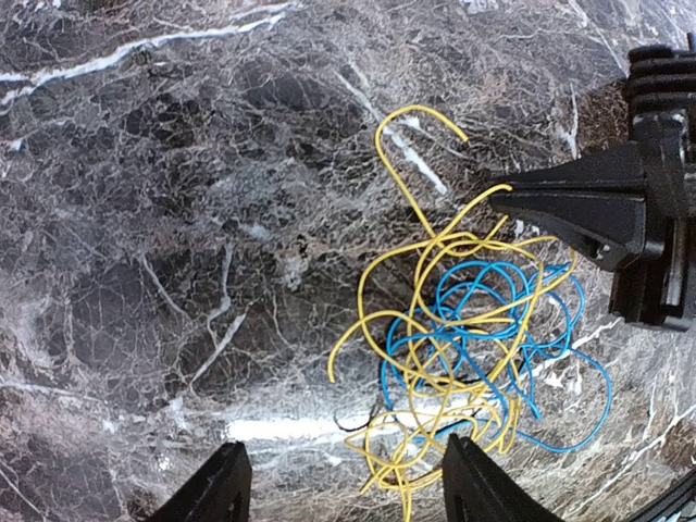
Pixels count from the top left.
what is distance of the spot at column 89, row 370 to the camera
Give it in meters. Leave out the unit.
0.158
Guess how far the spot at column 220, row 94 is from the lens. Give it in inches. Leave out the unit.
6.6
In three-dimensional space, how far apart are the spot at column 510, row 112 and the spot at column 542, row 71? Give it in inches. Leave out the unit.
2.0
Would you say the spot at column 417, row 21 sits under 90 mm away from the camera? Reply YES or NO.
NO
